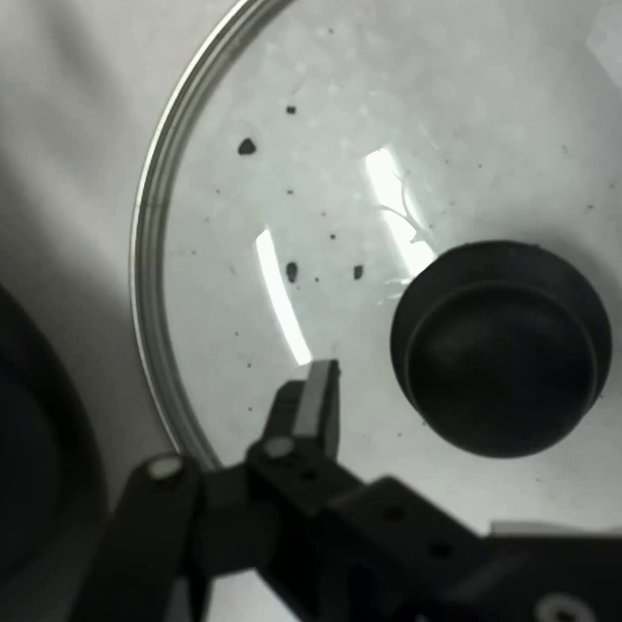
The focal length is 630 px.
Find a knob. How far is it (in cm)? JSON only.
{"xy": [503, 355], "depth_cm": 15.8}
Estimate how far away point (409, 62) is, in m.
0.194
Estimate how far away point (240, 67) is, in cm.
20.4
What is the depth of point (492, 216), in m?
0.201
